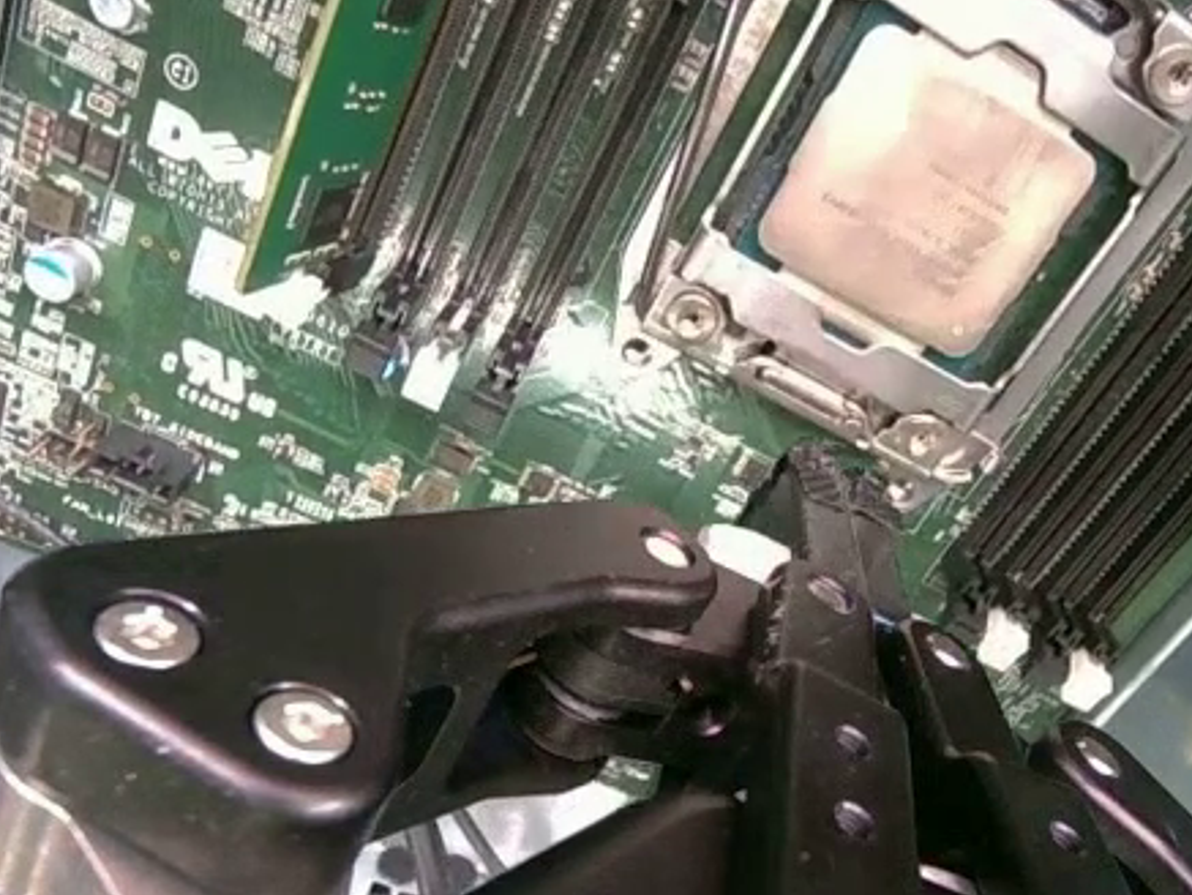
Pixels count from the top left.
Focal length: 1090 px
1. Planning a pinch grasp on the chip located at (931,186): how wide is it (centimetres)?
4.3 centimetres.
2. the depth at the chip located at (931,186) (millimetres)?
169 millimetres.
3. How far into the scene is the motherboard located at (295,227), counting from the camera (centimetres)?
15.4 centimetres.
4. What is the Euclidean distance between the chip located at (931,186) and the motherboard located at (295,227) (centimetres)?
9.5 centimetres.
